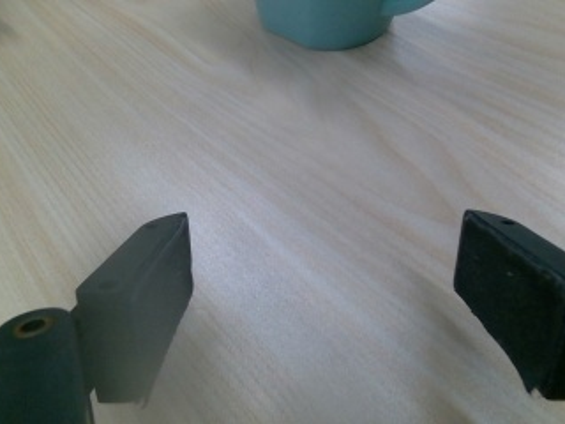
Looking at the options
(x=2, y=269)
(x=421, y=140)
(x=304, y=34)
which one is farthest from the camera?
(x=304, y=34)

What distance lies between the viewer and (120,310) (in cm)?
6.5

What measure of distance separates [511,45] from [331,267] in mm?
149

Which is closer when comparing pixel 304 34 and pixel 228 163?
pixel 228 163

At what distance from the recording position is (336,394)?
0.336ft

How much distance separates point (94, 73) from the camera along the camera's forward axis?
0.591 ft

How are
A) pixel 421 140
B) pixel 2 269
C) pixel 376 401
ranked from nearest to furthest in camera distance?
pixel 376 401, pixel 2 269, pixel 421 140

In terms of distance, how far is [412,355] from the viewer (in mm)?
107

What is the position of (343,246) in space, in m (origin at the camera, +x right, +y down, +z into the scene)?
(0.020, 0.011, 0.126)

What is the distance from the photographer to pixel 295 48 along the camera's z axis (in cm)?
18.5

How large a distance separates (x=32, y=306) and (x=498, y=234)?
0.13m

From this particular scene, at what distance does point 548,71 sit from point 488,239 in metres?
0.13

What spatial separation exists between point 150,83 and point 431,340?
154mm

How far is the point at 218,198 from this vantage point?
0.14 meters

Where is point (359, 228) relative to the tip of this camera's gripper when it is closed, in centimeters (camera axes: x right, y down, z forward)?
(1.5, -0.3, 1.7)

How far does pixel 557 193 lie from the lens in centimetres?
13.4

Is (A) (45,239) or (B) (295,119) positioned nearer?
(A) (45,239)

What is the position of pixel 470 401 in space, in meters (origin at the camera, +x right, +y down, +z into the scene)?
(0.050, 0.050, 0.100)

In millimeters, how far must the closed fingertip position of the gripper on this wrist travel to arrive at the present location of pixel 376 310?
27

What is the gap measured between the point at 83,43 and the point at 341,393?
0.20m

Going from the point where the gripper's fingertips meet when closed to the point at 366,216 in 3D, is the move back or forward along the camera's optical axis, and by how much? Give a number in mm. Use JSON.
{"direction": "forward", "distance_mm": 20}

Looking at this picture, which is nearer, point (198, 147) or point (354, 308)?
point (354, 308)

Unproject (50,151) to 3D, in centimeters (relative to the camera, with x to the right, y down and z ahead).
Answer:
(-9.3, -2.4, 15.4)

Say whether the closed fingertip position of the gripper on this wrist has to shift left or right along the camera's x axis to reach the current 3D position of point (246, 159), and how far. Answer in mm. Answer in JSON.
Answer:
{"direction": "left", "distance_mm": 25}

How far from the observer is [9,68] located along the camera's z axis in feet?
0.61

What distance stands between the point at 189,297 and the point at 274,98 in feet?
0.31

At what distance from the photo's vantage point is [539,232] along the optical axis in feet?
0.41
